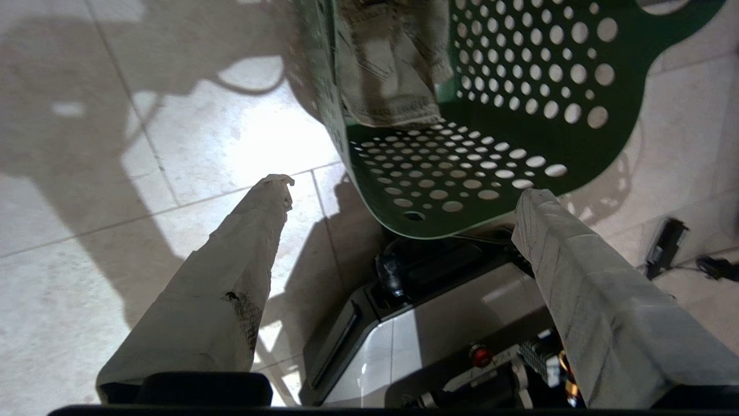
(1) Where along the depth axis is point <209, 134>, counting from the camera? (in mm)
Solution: 527mm or so.
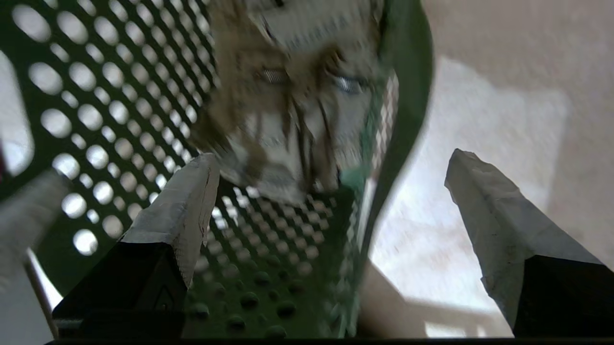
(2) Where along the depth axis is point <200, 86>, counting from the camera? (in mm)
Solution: 410mm or so.
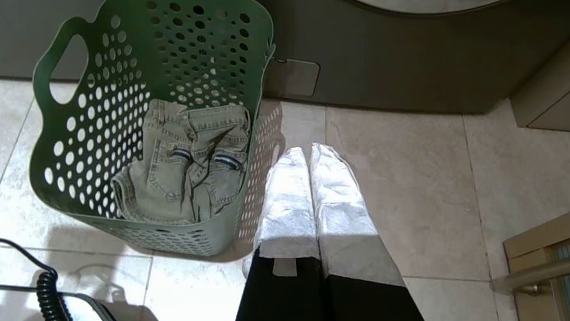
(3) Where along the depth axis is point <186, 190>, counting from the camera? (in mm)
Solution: 724mm or so.
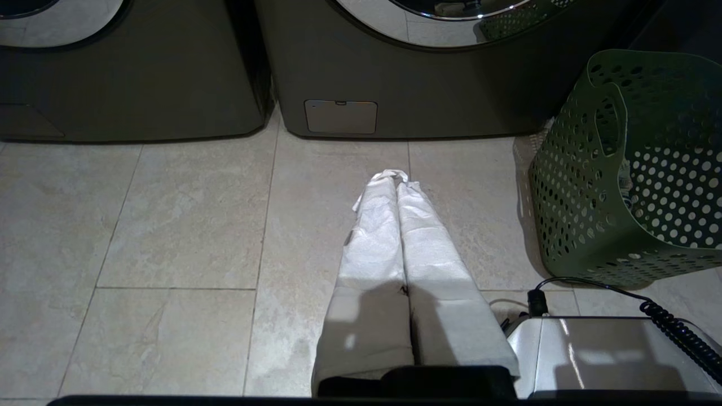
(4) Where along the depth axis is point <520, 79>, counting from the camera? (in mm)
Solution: 763mm or so.
